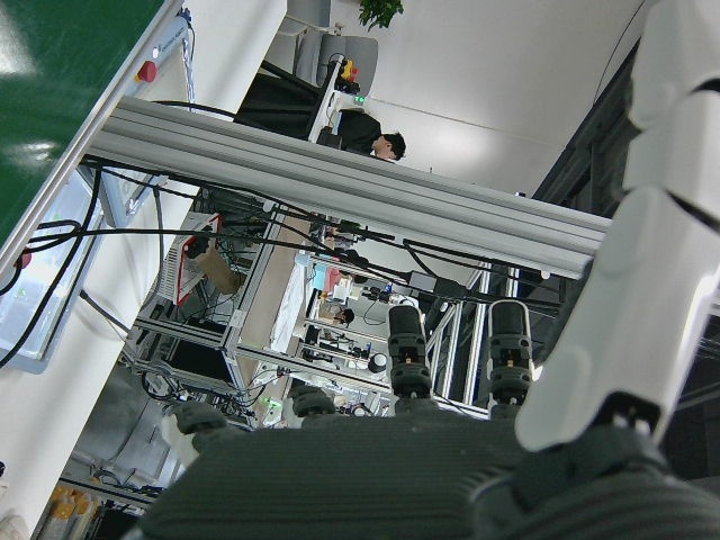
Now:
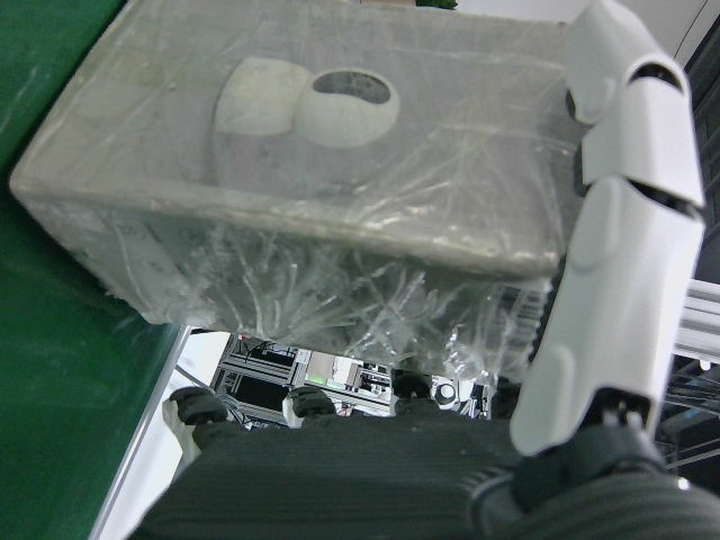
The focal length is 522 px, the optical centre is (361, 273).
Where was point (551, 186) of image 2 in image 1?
out of view
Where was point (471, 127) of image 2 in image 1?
out of view
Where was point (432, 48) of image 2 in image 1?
out of view
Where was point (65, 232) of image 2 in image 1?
out of view
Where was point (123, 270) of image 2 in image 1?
out of view
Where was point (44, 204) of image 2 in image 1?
out of view
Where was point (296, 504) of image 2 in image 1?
on the gripper
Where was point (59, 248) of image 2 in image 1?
out of view
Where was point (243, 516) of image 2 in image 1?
on the gripper
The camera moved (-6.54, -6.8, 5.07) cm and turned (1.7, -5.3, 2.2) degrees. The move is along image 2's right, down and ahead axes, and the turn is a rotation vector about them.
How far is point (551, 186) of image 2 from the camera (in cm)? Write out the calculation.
In image 1: out of view, so can't triangulate
Estimated depth: about 11.6 cm
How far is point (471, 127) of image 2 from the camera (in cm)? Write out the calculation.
In image 1: out of view, so can't triangulate
Estimated depth: about 12.6 cm
